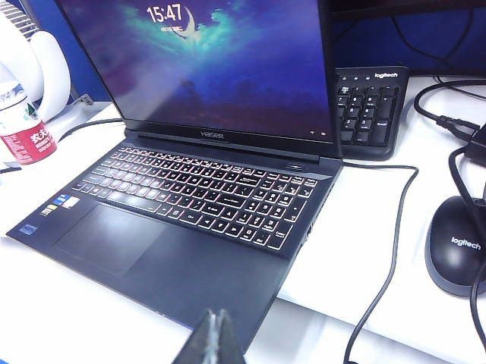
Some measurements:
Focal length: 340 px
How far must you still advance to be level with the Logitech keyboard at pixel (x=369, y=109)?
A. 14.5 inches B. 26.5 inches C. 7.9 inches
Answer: A
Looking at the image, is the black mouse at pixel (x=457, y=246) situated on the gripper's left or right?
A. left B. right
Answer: B
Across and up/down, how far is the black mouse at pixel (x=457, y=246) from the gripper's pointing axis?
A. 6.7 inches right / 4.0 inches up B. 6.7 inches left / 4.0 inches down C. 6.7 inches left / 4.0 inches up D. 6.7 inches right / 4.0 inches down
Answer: D
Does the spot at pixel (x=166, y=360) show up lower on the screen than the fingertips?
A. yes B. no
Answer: A
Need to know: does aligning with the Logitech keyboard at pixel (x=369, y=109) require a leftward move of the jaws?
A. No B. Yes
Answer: A
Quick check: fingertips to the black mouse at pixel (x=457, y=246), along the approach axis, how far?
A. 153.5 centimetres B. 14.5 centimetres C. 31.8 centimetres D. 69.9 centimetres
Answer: B
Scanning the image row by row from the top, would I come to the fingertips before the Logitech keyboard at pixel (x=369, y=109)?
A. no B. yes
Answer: A
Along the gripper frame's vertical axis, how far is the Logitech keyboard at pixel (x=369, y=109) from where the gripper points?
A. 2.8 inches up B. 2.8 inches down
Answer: B
